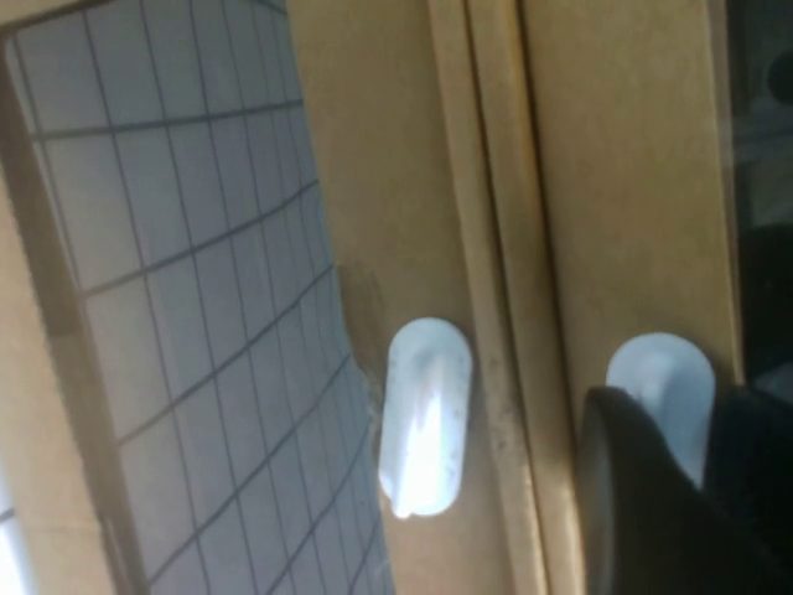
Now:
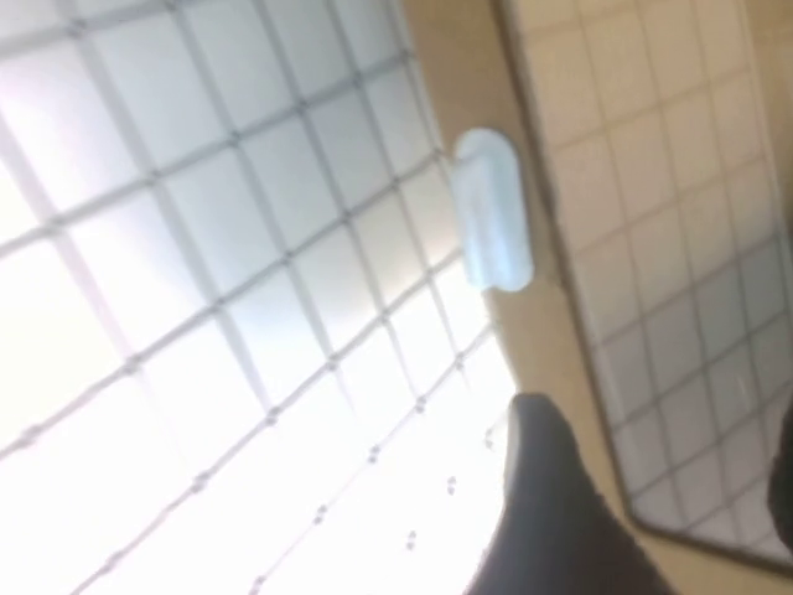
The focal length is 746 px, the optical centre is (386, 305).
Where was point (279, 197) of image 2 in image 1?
out of view
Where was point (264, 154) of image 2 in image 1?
out of view
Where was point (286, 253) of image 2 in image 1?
out of view
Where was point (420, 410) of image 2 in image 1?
out of view
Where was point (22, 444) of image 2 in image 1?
out of view
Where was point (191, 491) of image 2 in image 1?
out of view
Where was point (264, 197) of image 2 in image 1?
out of view
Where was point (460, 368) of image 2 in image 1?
out of view
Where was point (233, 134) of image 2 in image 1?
out of view
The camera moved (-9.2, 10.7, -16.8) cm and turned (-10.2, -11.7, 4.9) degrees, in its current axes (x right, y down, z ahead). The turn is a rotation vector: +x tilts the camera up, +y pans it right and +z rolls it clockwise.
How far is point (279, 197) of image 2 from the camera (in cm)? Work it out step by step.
Same point in image 1: out of view, so can't triangulate
Depth by eye: about 30.2 cm
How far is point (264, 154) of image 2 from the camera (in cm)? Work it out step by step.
Same point in image 1: out of view, so can't triangulate
Depth by eye: about 29.7 cm
